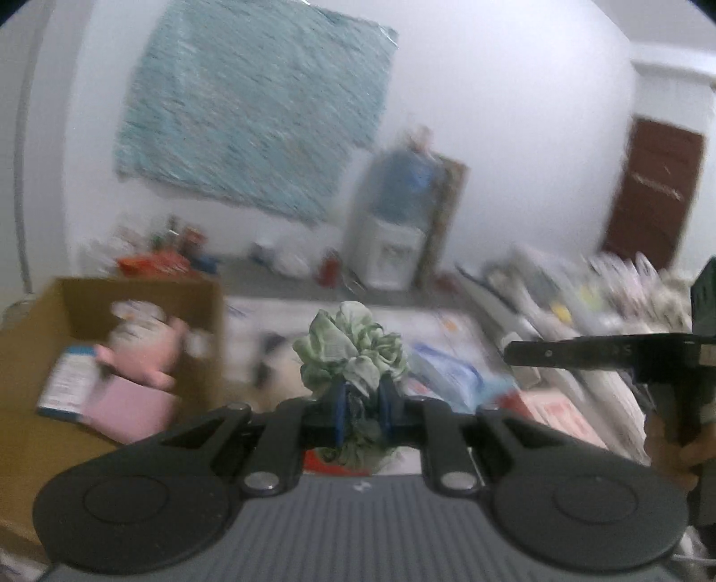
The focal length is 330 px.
Prompt: Let me know the depth of the pink plush toy at column 148, row 354. Answer in m.
Response: Approx. 0.36 m.

Prompt: What distance is the crumpled green-and-white fabric scrunchie at column 354, row 349 from the camera at? Answer in m.
Response: Approx. 0.15 m.

Prompt: What's the depth to the spot at column 540, row 339? Answer in m.
Response: Approx. 0.57 m.

Prompt: Need the farther of the spot at column 622, row 194 and the spot at column 446, row 138 from the camera.
Response: The spot at column 622, row 194.

